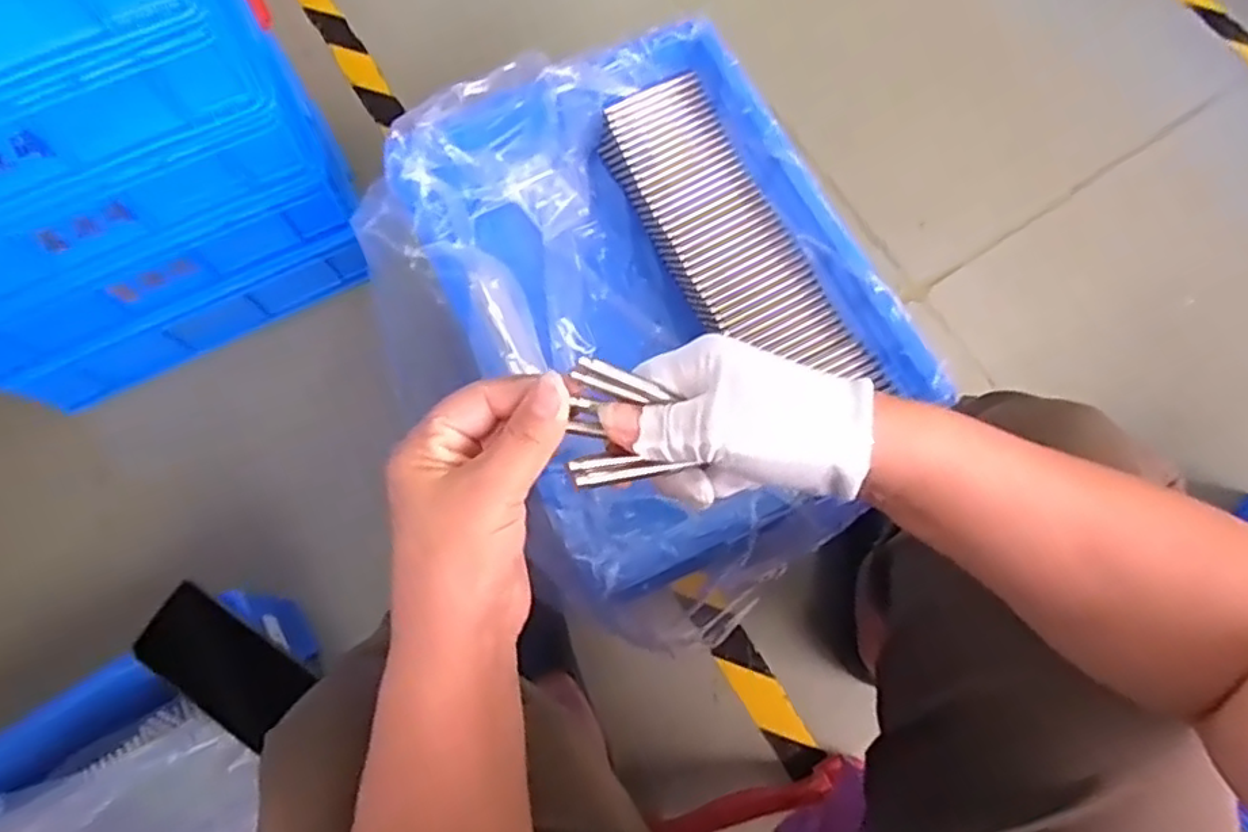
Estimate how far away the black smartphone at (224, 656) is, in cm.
67.8
